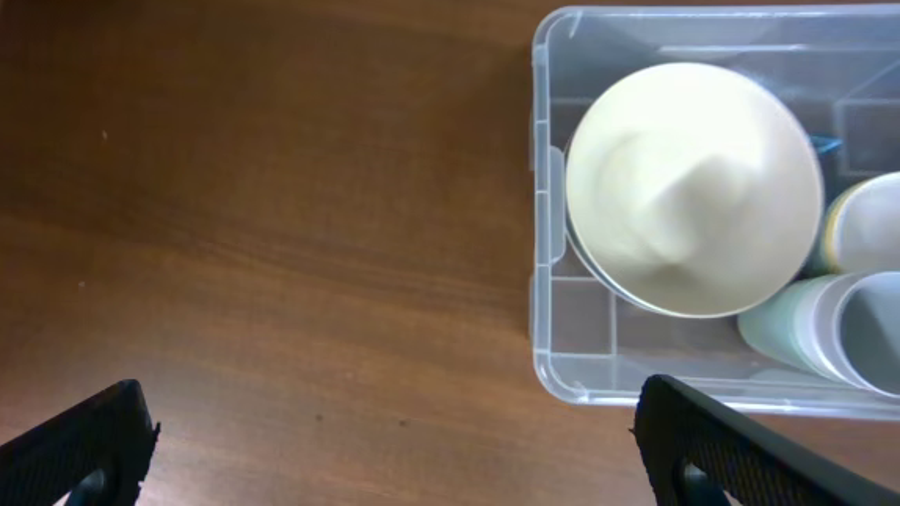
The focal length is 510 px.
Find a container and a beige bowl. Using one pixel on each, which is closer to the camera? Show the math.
Container: pixel (817, 52), depth ≈ 38.9 cm
Beige bowl: pixel (696, 182), depth ≈ 44.6 cm
Compare the depths: 38.9 < 44.6
Closer: container
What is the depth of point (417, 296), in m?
0.479
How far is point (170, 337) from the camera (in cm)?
49.4
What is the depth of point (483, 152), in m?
0.495
